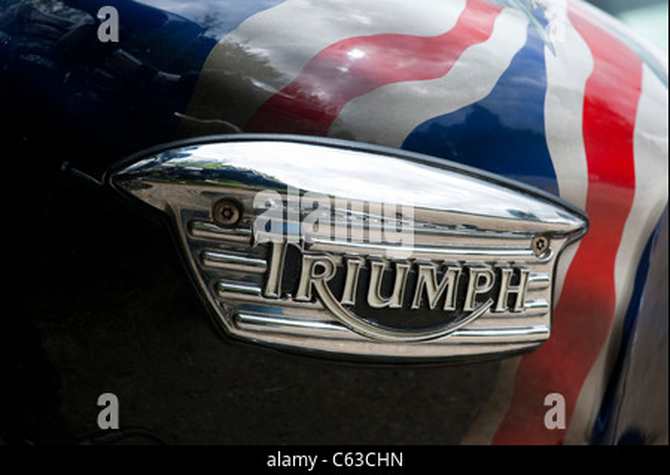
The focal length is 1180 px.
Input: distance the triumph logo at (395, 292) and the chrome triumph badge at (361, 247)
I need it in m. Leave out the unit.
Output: 0.02
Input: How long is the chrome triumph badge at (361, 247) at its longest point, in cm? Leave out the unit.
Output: 14
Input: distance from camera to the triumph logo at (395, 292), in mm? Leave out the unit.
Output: 365
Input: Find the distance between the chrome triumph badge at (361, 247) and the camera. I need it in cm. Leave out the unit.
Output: 36
